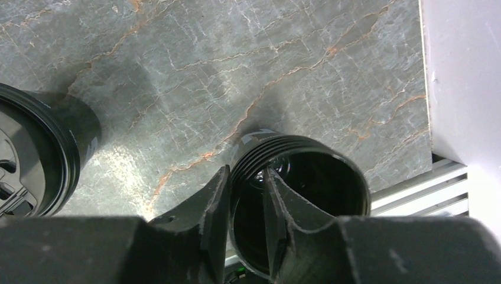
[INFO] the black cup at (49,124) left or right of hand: left
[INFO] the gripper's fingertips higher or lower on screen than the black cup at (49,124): lower
